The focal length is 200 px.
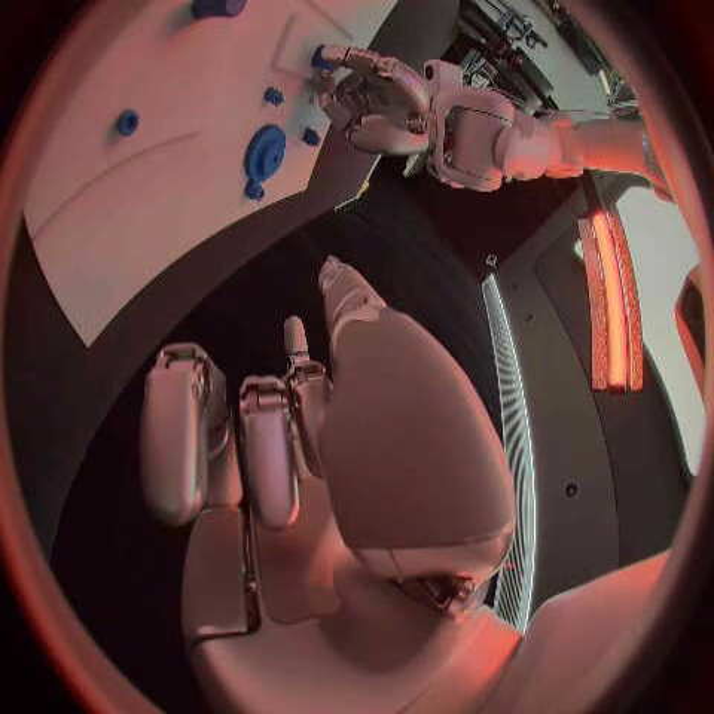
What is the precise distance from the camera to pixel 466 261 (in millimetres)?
2372

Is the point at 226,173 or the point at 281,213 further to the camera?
the point at 281,213

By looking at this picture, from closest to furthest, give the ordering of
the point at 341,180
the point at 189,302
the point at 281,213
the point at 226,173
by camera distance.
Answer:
the point at 226,173 < the point at 189,302 < the point at 281,213 < the point at 341,180

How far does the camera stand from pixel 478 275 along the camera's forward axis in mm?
2405

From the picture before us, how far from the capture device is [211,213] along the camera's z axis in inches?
7.13

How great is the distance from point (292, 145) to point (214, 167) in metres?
0.132

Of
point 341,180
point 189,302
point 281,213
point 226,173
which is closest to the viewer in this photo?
point 226,173

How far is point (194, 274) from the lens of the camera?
21.8 cm

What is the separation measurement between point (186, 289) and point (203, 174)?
0.451ft

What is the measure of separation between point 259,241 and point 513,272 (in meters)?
2.675

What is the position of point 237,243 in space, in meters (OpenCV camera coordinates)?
(-0.184, -0.147, 0.273)

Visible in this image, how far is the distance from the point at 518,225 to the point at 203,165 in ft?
9.760

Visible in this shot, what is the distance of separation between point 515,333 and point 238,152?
2.203 meters

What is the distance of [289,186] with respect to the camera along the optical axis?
29.5 centimetres

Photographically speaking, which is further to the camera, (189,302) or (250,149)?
(189,302)

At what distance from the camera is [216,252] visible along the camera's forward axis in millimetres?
238

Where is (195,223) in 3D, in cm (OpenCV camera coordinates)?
(-17.6, -12.1, 16.7)

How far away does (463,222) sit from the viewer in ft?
6.961

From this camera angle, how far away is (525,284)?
1.611 m

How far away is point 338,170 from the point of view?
41.4 cm

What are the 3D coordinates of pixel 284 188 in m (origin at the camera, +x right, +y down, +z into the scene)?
(-0.113, -0.230, 0.285)

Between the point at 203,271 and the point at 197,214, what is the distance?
89 millimetres
